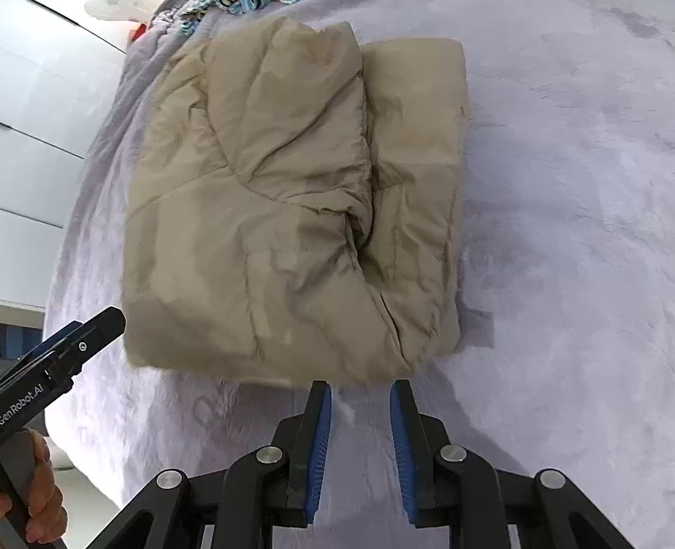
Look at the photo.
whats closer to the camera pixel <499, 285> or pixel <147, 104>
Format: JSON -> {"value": "pixel <499, 285>"}
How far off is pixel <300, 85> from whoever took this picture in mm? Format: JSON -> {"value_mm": 173}
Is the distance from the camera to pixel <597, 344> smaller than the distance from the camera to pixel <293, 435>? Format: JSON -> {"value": false}
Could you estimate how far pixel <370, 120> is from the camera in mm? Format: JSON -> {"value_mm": 189}
